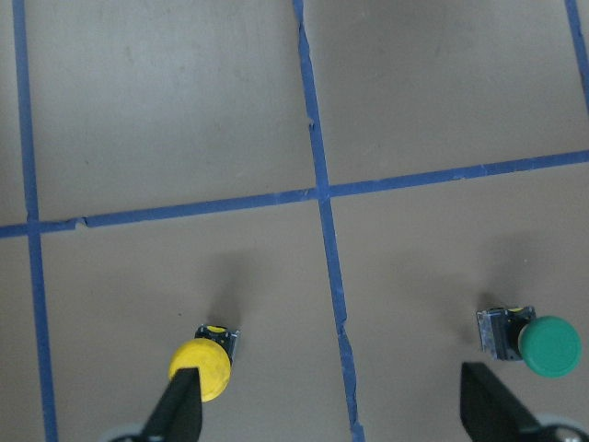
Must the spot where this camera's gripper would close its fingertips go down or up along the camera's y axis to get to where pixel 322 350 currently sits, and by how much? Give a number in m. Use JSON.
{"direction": "down", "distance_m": 0.046}

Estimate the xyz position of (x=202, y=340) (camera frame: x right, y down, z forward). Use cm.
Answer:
(-6.1, 7.8, 28.2)

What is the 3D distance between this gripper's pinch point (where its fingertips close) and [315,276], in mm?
190

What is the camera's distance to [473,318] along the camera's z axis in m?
0.348

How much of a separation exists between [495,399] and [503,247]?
0.263m

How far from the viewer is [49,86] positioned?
1.190 feet

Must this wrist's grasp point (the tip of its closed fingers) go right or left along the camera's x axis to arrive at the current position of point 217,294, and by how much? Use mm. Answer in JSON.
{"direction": "left", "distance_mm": 76}

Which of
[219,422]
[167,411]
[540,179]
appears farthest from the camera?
[540,179]

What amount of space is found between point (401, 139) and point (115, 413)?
1.055 ft

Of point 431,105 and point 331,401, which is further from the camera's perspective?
point 431,105

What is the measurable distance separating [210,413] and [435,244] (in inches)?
8.93

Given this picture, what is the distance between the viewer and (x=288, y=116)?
0.363 metres

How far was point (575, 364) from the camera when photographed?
0.903 feet

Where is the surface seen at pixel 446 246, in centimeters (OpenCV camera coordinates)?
(12.4, 2.1, 35.3)

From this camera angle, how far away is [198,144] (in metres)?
0.360

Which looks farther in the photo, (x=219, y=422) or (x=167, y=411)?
(x=219, y=422)

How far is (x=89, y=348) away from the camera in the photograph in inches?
13.48

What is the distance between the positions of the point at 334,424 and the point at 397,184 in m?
0.199

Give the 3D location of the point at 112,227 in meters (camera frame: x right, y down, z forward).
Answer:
(-0.151, 0.006, 0.352)

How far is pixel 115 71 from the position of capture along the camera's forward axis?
36.5 centimetres

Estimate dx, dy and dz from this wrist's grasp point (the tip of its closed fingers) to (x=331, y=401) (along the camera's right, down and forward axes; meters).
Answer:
(0.016, 0.086, 0.180)

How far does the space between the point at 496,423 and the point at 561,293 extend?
283 millimetres

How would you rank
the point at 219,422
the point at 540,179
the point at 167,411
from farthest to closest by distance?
1. the point at 540,179
2. the point at 219,422
3. the point at 167,411

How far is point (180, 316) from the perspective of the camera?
1.134ft

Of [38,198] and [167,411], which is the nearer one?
[167,411]

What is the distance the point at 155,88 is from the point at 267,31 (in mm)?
108

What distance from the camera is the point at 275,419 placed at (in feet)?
1.110
